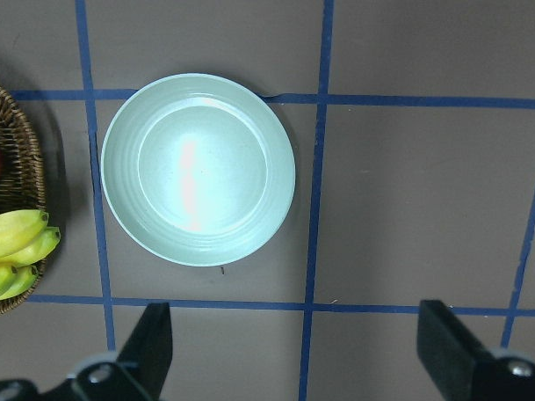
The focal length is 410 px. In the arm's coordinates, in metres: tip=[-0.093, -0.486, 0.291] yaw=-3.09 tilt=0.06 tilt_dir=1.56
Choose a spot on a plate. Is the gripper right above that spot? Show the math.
Plate: at (198, 170)
Where the gripper would land: (282, 178)
Gap right in the image ≈ -0.088 m
Gap up in the image ≈ 0.008 m
Image right, in the arm's axes = (cos(yaw), sin(yaw)) = (cos(-3.09), sin(-3.09)) = (-0.999, -0.052)
Image up, in the arm's axes = (-sin(yaw), cos(yaw)) = (0.052, -0.999)
Move = gap right · image right + gap up · image up = -0.088 · (-0.999, -0.052) + 0.008 · (0.052, -0.999) = (0.088, -0.003) m
Goal = tip + move = (-0.093, -0.486) + (0.088, -0.003) = (-0.005, -0.489) m
Distance to move = √(0.088² + (-0.003)²) = 0.088 m
Lined up (within 0.02 m)? 0.088 ≥ 0.02, so no
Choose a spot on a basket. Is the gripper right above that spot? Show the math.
Basket: at (23, 149)
Where the gripper would land: (282, 178)
Gap right in the image ≈ -0.268 m
Gap up in the image ≈ 0.033 m
Image right, in the arm's axes = (cos(yaw), sin(yaw)) = (cos(-3.09), sin(-3.09)) = (-0.999, -0.052)
Image up, in the arm's axes = (-sin(yaw), cos(yaw)) = (0.052, -0.999)
Move = gap right · image right + gap up · image up = -0.268 · (-0.999, -0.052) + 0.033 · (0.052, -0.999) = (0.269, -0.019) m
Goal = tip + move = (-0.093, -0.486) + (0.269, -0.019) = (0.176, -0.505) m
Distance to move = √(0.269² + (-0.019)²) = 0.270 m
Lined up (within 0.02 m)? 0.270 ≥ 0.02, so no
